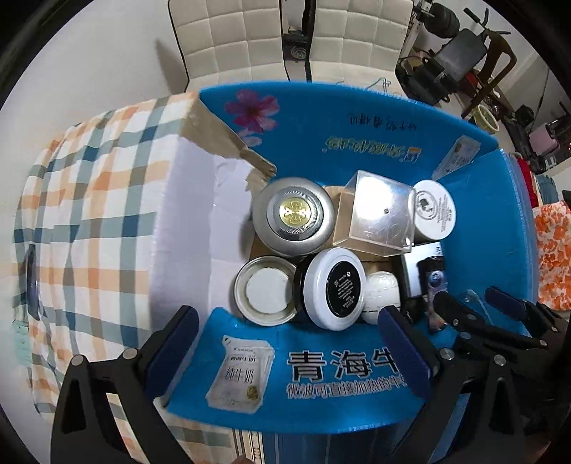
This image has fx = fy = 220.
In camera coordinates, the white ball at column 382, row 294 has a depth of 20.0 cm.
The estimated distance from the black-topped white jar at column 334, row 287 to the point at column 434, row 240 is 12.5 cm.
In this image, the depth of the blue cardboard box at column 357, row 118 is roughly 16.5 cm.
Looking through the camera, the white round tin at column 434, row 210 is about 19.4 cm away.
The depth at the point at column 315, row 366 is 16.1 cm.
The depth of the point at column 166, row 147 is 24.9 cm.
The black-topped white jar at column 334, row 287 has a depth from the camera of 17.3 cm.
The silver round tin at column 293, row 216 has a depth from the camera of 17.3 cm.
